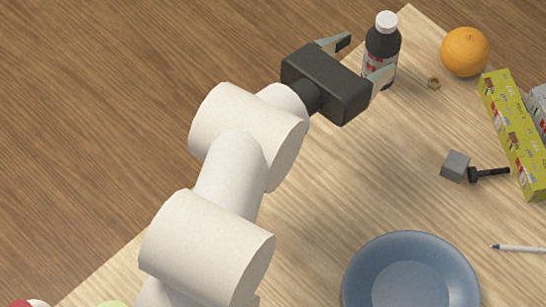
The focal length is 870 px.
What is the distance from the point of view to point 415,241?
3.882 ft

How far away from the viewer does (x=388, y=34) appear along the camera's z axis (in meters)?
1.210

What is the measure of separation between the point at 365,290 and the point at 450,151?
9.40 inches

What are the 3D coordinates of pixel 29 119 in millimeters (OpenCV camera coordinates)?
(-624, -87, 2280)

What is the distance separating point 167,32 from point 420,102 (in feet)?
4.059

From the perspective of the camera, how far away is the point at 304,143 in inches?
50.17

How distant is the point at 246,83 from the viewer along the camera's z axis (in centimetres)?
232.2

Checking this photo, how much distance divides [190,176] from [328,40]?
1091 millimetres

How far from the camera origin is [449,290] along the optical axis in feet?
3.797

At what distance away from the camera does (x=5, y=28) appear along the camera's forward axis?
2.418 metres

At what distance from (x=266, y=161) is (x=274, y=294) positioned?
0.243m

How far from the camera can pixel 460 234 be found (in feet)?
3.941

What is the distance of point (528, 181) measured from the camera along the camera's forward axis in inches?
47.17

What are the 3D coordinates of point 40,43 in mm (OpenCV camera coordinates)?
(-623, -295, 2393)

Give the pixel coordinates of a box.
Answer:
(518, 136)
